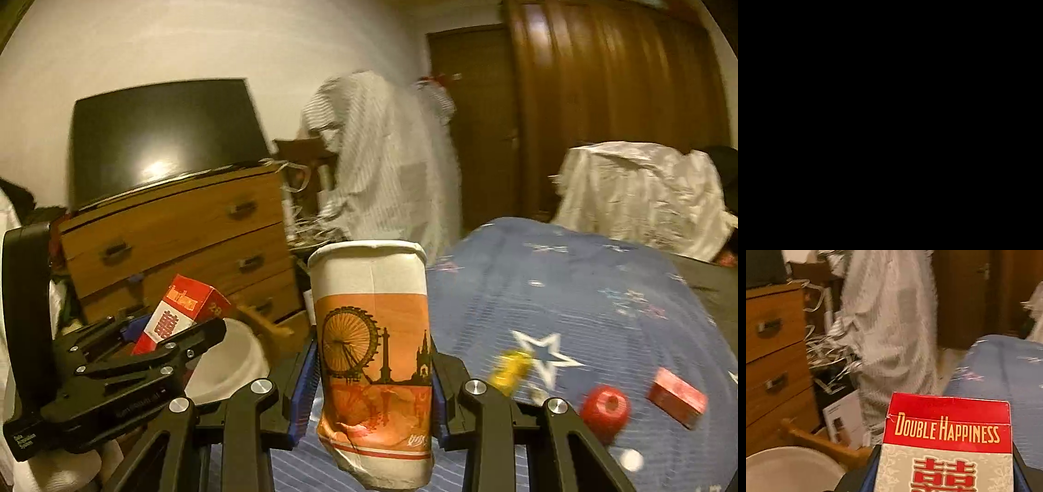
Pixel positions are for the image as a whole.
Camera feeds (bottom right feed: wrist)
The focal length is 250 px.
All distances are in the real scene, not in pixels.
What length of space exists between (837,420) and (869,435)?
0.23 metres

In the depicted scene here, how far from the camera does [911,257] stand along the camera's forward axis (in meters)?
1.69

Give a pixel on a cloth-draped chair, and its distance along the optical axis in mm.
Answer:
(883,297), 1351 mm

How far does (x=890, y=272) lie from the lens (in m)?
1.37

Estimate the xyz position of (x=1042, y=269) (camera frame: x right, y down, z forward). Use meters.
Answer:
(1.195, -0.895, 1.684)

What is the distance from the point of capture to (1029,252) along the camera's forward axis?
169.3cm

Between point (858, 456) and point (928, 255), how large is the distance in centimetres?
225.1

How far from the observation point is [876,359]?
4.012 ft

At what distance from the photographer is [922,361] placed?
162.4 cm

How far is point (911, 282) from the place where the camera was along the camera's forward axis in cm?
163.2

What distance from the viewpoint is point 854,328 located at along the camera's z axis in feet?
4.14

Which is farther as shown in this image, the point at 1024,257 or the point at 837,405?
the point at 1024,257

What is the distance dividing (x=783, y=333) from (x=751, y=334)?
0.432 feet

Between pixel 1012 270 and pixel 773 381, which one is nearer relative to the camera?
pixel 773 381

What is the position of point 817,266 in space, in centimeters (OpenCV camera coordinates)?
(-46.5, -59.9, 129.8)

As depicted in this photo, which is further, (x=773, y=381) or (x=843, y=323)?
(x=843, y=323)

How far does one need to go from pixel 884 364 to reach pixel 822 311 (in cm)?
48.0

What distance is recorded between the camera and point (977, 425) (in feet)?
0.32
